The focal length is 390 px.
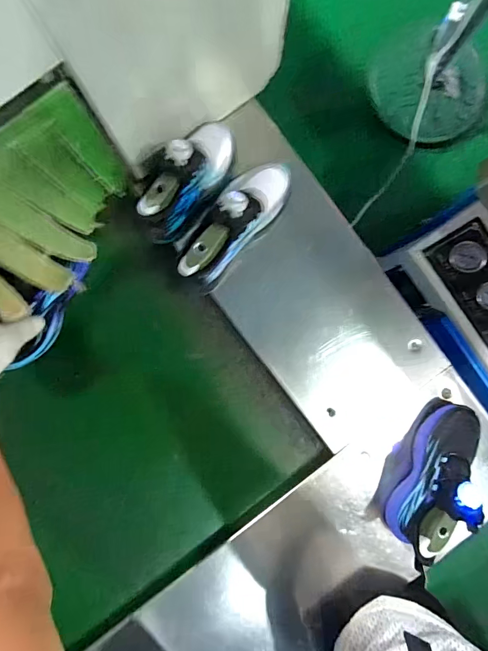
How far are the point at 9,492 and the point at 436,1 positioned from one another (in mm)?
1568

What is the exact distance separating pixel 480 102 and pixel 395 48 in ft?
1.201

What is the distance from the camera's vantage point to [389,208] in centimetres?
132.0

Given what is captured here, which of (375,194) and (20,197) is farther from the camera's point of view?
(375,194)

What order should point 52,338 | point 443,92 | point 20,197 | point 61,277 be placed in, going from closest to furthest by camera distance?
point 20,197
point 61,277
point 52,338
point 443,92

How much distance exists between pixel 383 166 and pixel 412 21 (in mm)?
415

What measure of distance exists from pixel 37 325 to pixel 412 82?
1414mm

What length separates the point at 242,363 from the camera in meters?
0.627

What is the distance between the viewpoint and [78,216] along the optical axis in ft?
1.862

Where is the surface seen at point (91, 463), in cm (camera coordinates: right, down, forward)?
(-26.0, 23.6, 65.3)

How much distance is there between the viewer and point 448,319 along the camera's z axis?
0.731 meters

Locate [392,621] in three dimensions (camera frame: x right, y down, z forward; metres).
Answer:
(0.210, 0.419, 0.527)

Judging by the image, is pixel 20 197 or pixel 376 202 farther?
pixel 376 202

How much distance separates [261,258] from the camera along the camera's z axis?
60.2 centimetres

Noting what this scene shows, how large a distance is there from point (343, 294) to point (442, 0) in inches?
44.37

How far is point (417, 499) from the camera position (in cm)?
55.0

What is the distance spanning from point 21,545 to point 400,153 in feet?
4.439

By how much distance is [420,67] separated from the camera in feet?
4.205

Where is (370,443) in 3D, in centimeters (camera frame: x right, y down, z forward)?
(20.3, 18.9, 60.4)

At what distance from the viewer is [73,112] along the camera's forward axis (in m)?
0.425

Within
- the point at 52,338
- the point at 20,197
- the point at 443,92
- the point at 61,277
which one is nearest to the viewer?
the point at 20,197

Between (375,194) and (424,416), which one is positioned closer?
(424,416)

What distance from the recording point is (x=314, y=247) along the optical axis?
0.596m
